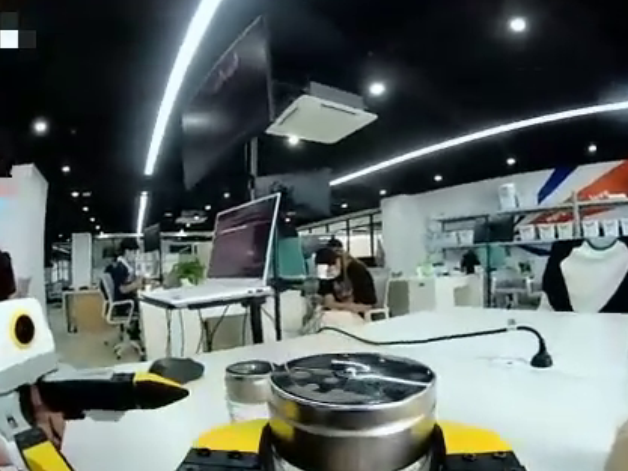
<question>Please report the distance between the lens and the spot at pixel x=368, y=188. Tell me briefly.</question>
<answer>Roughly 6.17 metres from the viewpoint.</answer>
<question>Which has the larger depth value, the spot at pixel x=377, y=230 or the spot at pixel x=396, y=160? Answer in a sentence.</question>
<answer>The spot at pixel x=377, y=230 is the more distant one.</answer>
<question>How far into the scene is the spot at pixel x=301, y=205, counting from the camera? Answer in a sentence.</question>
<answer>It's 2.08 metres away.</answer>
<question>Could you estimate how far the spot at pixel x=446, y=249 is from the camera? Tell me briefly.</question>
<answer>5.60 metres.</answer>
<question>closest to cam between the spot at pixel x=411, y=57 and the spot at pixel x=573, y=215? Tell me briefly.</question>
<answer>The spot at pixel x=411, y=57.</answer>
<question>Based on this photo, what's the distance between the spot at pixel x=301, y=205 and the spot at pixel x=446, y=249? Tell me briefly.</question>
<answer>About 4.37 metres.</answer>
